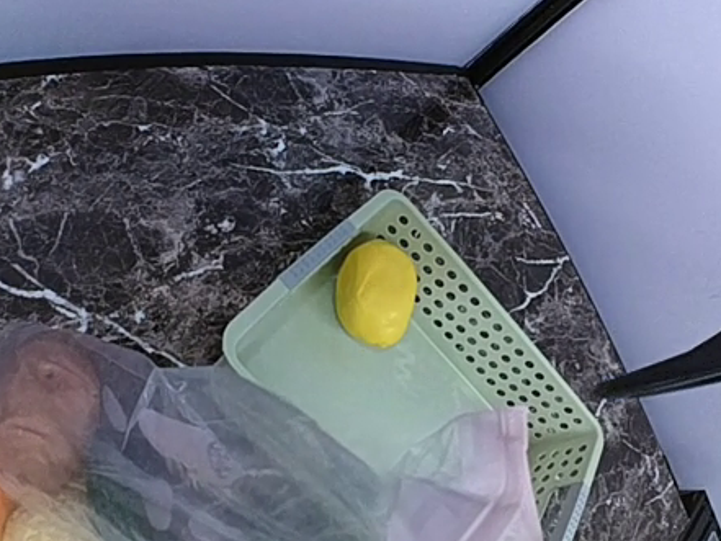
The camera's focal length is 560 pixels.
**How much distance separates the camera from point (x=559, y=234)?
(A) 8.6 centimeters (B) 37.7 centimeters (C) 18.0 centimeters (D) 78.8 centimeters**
(D) 78.8 centimeters

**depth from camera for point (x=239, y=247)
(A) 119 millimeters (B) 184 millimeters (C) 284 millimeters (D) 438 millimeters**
(D) 438 millimeters

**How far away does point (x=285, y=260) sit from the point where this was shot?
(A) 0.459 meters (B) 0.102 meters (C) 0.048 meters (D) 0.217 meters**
(A) 0.459 meters

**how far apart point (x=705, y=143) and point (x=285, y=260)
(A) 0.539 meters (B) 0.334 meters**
(A) 0.539 meters

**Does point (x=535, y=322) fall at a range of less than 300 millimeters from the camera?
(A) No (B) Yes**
(A) No

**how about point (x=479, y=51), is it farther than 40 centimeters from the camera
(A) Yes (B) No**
(A) Yes

